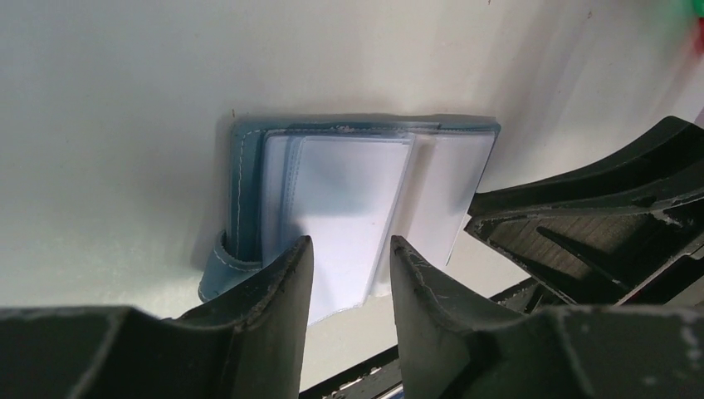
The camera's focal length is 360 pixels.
Is the spot at column 102, row 73 nearer to the camera than the spot at column 456, row 263, or the other way round?
Answer: spot at column 102, row 73
Is the spot at column 119, row 169 nearer to the camera than the spot at column 672, row 46, or the other way round?
Answer: spot at column 119, row 169
Is the spot at column 321, row 210 nearer to the camera than the spot at column 265, row 63, or the other way round?
Answer: spot at column 265, row 63
Give me the range from the camera to the spot at column 266, row 350. Use millimetres.
Answer: 68
